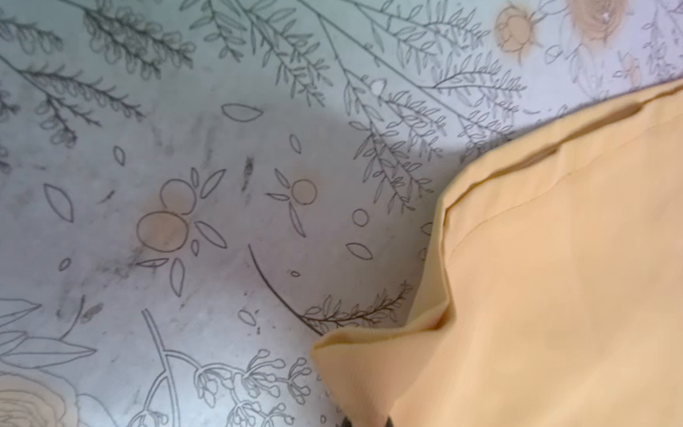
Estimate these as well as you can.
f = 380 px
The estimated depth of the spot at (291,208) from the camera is 126 mm.
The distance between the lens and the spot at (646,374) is 213 mm.
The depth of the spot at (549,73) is 162 mm.
